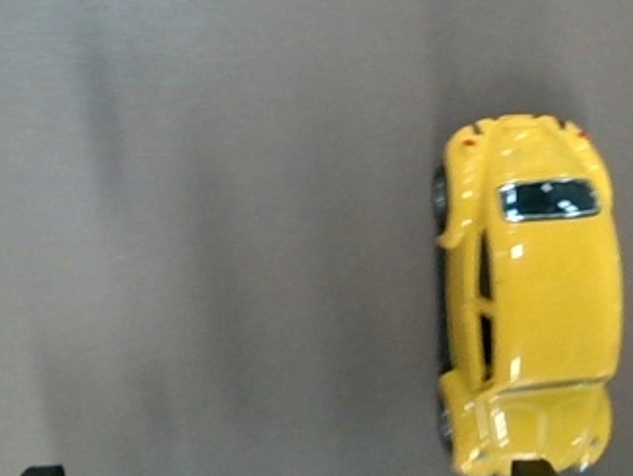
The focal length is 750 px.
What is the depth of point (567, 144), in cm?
20.6
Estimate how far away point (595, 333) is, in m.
0.194
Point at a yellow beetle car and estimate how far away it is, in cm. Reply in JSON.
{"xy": [529, 269], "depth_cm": 19.1}
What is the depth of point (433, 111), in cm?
21.8
